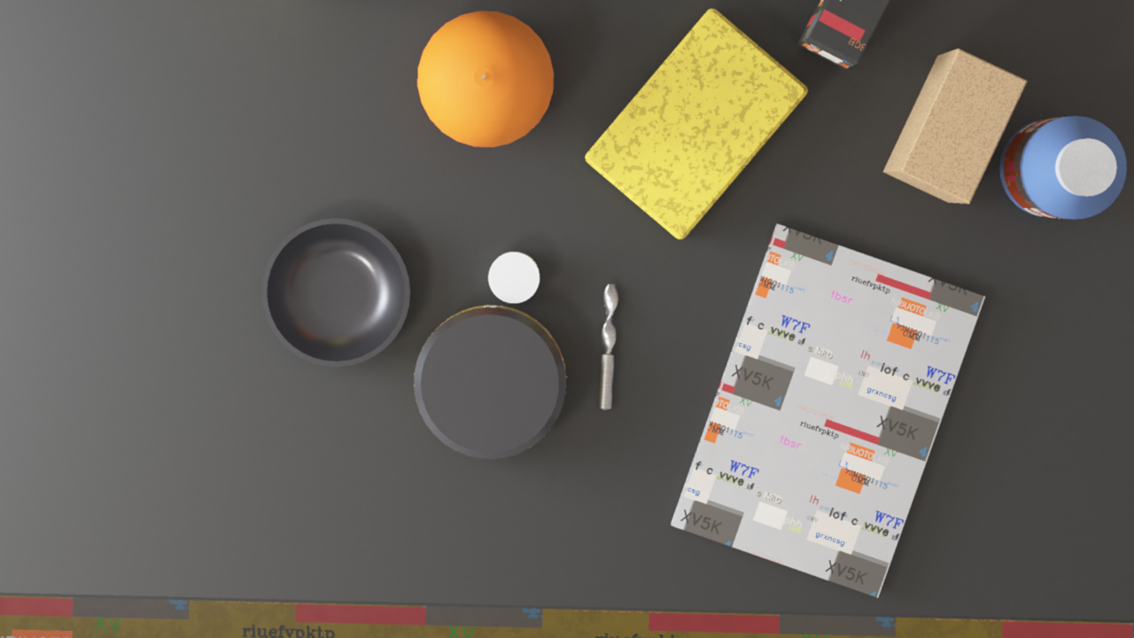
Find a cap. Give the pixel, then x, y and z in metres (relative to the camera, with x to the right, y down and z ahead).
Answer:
[514,277], at (-0.030, -0.023, 1.777)

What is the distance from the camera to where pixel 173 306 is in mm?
1799

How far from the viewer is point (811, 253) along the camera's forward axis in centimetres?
178.5

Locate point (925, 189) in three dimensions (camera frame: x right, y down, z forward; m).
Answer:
(0.199, -0.072, 1.764)

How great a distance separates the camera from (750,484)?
1791 millimetres

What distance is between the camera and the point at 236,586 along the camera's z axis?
1.806 metres

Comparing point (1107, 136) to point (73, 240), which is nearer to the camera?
point (1107, 136)

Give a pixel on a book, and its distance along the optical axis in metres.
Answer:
(827, 410), 1.789 metres

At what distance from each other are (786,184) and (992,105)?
0.491ft

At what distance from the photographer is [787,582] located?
5.921ft

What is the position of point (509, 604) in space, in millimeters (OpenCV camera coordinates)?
(-33, 163, 1806)

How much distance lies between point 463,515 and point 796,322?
21.8cm

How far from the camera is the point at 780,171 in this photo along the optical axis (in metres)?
1.795

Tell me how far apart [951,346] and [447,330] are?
28.4 centimetres

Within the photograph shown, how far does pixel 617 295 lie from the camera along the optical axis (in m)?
1.793

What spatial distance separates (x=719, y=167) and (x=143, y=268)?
33.1 centimetres

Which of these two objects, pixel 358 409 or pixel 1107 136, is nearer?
pixel 1107 136

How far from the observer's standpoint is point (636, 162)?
1.766 meters
